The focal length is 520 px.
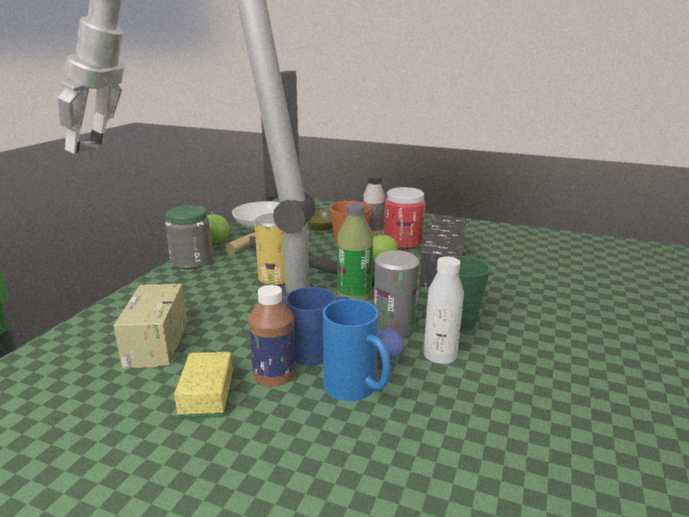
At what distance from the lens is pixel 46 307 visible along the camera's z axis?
2.25m

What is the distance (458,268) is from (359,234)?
0.688ft

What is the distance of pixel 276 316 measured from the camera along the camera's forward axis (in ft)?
2.18

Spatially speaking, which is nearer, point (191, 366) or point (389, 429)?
point (389, 429)

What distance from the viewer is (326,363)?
0.67m

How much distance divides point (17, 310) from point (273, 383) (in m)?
2.01

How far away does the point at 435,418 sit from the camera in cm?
64.0

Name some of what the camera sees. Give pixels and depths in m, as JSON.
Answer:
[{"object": "can", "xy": [269, 251], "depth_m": 0.932}, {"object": "bottle", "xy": [375, 204], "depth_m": 1.158}, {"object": "mug", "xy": [352, 350], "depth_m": 0.638}]

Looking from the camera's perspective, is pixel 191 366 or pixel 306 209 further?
pixel 306 209

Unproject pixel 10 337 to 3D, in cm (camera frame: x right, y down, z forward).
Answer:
(-130.5, 30.7, 203.6)

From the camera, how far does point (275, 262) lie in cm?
94.1

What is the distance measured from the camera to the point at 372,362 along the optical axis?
2.169 ft

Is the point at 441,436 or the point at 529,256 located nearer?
the point at 441,436

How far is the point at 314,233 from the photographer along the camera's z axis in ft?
3.96

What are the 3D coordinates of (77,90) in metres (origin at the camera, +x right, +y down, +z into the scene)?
(-0.395, -0.248, 0.772)

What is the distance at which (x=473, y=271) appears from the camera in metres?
0.84

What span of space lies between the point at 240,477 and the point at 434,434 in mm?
225

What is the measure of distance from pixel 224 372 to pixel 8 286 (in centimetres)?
226.5
